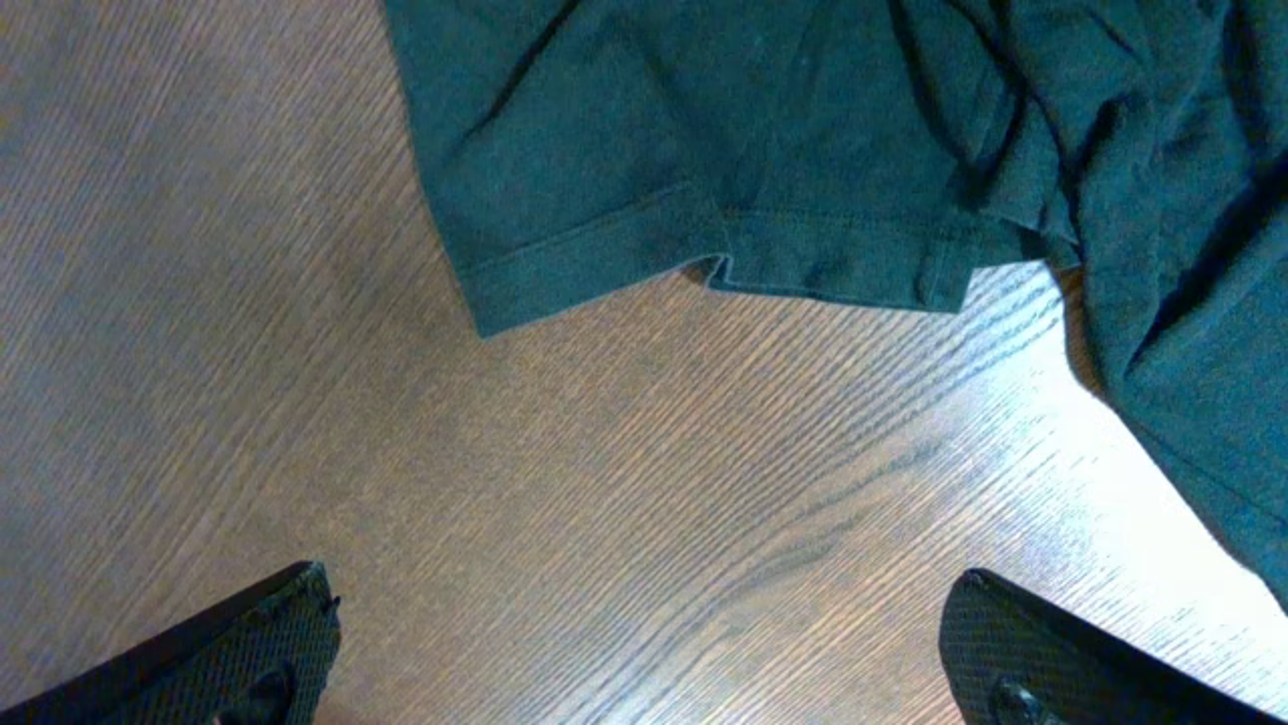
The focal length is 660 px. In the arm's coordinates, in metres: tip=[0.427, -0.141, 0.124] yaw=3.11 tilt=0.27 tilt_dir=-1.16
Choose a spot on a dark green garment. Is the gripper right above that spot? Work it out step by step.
Dark green garment: at (852, 150)
Spot straight below the gripper: (684, 392)
Gap right in the picture ≈ 0.049 m
Gap up in the picture ≈ 0.078 m
Picture right, in the arm's axes = (cos(yaw), sin(yaw)) = (cos(3.11), sin(3.11)) = (-1.000, 0.032)
Picture up, in the arm's axes = (-sin(yaw), cos(yaw)) = (-0.032, -1.000)
Move = gap right × picture right + gap up × picture up = 0.049 × (-1.000, 0.032) + 0.078 × (-0.032, -1.000) = (-0.051, -0.076) m
Goal = tip + move = (0.427, -0.141) + (-0.051, -0.076) = (0.376, -0.217) m
Length of the move = √((-0.051)² + (-0.076)²) = 0.092 m
Lined up (within 0.02 m)? 0.092 ≥ 0.02, so no
